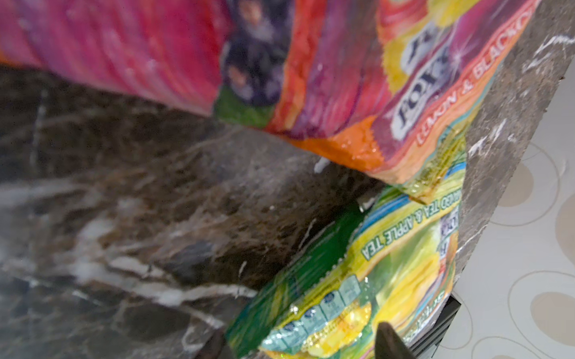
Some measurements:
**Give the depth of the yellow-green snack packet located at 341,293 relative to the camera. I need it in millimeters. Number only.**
97

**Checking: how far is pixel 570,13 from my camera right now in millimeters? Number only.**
170

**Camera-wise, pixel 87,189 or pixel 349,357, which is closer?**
pixel 87,189

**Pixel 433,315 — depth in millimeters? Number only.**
163

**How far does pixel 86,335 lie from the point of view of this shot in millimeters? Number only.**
79

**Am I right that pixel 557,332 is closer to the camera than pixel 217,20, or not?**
no

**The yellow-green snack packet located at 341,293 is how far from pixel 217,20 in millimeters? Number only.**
88

